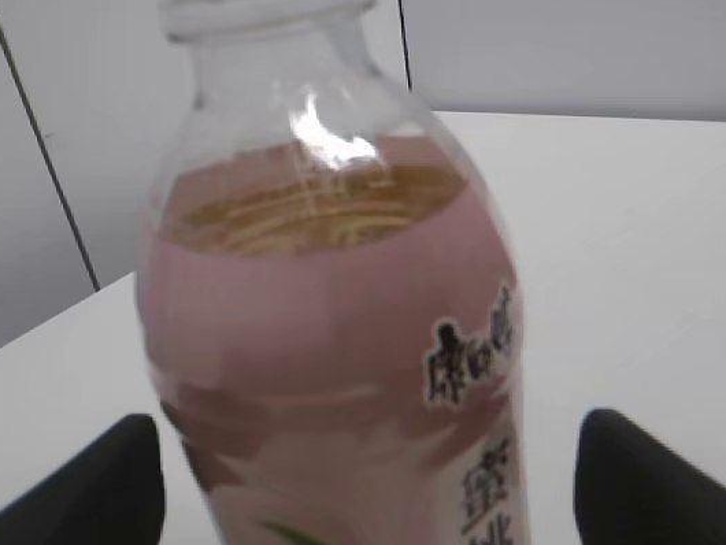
depth of the spot at (69, 17)
[a] 20 centimetres
[b] 78 centimetres
[c] 32 centimetres
[d] 50 centimetres
Answer: [d] 50 centimetres
the spot at (556, 40) vs the spot at (522, 215), which is further away
[a] the spot at (556, 40)
[b] the spot at (522, 215)
Answer: [a] the spot at (556, 40)
Work out how far the spot at (400, 62) is from the camera's viewpoint.
[a] 36 centimetres
[b] 142 centimetres
[c] 71 centimetres
[d] 281 centimetres
Answer: [c] 71 centimetres
I'd like the distance from the camera to the spot at (602, 369).
[a] 63 centimetres
[b] 31 centimetres
Answer: [b] 31 centimetres
How distant is the spot at (176, 479) from the spot at (556, 40)?
[a] 52 centimetres
[b] 18 centimetres
[c] 31 centimetres
Answer: [a] 52 centimetres
